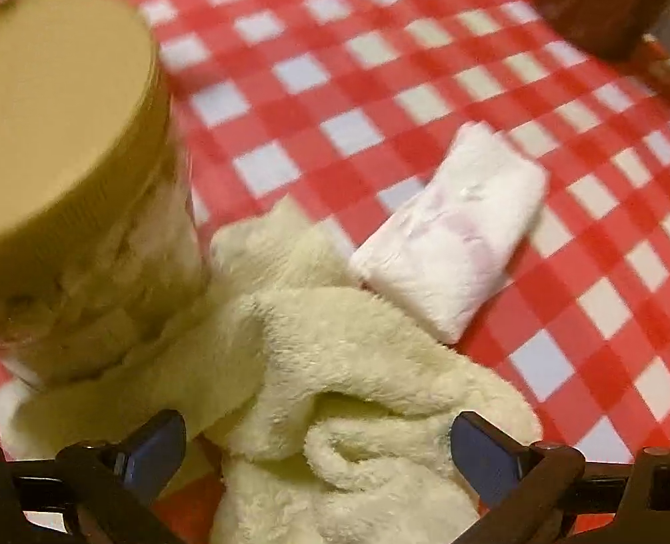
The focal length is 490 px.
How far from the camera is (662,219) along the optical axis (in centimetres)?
28.1

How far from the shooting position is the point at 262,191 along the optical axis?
0.807 feet

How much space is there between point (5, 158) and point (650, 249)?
0.320 metres

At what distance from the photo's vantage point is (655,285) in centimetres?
25.4

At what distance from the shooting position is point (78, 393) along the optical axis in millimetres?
143

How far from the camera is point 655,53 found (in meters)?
0.398

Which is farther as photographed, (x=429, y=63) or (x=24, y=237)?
(x=429, y=63)

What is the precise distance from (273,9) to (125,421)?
0.292 meters

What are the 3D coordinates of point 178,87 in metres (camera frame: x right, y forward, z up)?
(-0.091, 0.271, 0.110)

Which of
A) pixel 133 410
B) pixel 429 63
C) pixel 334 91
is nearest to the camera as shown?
pixel 133 410

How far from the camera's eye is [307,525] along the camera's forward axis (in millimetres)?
163

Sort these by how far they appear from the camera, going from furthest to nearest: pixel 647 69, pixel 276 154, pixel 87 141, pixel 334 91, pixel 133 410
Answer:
pixel 647 69, pixel 334 91, pixel 276 154, pixel 133 410, pixel 87 141

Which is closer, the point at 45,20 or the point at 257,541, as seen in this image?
the point at 45,20

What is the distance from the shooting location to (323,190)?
9.89 inches

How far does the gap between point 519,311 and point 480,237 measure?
43 mm

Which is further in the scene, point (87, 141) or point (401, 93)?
point (401, 93)

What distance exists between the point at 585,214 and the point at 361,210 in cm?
13.7

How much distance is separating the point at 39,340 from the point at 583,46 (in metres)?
0.438

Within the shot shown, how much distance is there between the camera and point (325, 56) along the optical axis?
0.300 m

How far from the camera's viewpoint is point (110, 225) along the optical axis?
0.098 metres

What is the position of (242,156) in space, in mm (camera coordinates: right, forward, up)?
(-48, 254, 61)

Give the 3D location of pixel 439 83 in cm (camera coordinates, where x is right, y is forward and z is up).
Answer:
(6.9, 30.6, 12.3)

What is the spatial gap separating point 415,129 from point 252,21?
0.449 ft
